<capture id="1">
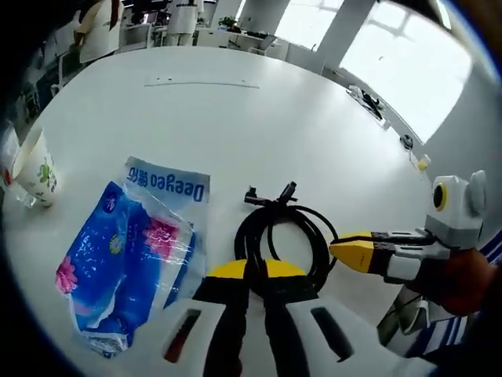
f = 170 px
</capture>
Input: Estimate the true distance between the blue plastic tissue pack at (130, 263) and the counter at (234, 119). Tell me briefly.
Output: Somewhere around 254 millimetres.
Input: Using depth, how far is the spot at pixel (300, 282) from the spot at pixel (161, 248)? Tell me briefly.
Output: Roughly 107 millimetres.
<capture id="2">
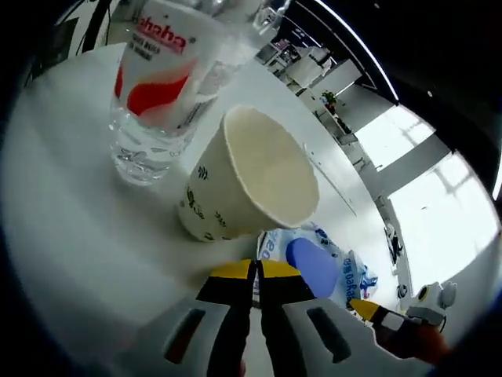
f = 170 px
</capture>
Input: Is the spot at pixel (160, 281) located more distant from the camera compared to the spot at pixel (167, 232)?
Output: no
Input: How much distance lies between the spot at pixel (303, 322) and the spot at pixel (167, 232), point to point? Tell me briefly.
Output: Estimated: 100 millimetres.
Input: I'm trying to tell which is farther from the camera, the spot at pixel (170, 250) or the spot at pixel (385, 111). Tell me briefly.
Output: Looks like the spot at pixel (385, 111).
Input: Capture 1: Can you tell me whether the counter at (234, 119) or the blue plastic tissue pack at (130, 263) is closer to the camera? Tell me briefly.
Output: Pretty sure it's the blue plastic tissue pack.
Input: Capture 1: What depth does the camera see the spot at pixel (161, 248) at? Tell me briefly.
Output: That's 111 millimetres.
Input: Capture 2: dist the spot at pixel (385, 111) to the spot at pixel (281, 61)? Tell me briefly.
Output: I get 3240 millimetres.
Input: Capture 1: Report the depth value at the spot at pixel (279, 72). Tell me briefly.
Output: About 568 millimetres from the camera.
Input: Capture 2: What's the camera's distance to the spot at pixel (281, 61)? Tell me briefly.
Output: About 2264 millimetres from the camera.
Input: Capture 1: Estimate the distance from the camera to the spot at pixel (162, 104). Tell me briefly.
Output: The depth is 235 millimetres.
